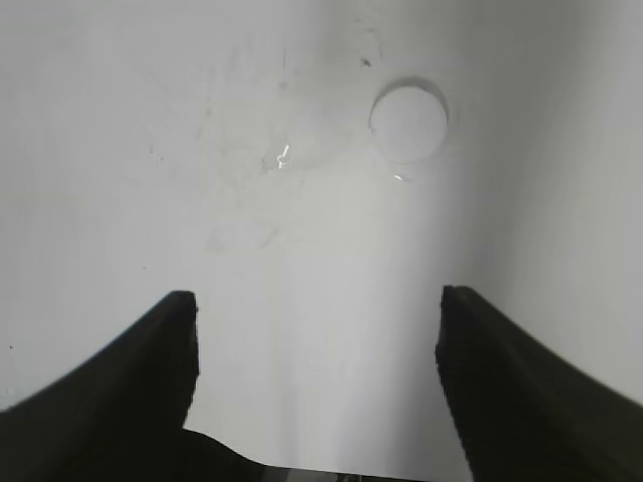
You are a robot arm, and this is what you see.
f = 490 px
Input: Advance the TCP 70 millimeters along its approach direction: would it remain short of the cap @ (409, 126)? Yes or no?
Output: yes
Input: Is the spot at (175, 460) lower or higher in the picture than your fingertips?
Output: lower
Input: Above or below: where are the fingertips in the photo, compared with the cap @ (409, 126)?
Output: below
